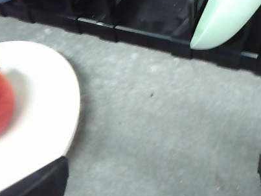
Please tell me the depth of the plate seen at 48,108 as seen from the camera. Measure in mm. Roughly 323 millimetres from the viewpoint.
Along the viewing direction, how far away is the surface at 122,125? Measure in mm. About 291 millimetres from the camera.
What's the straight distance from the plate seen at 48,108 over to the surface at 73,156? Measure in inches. Looks like 2.6 inches.
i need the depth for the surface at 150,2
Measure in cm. It's 35.8 centimetres away.
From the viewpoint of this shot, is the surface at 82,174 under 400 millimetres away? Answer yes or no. Yes.
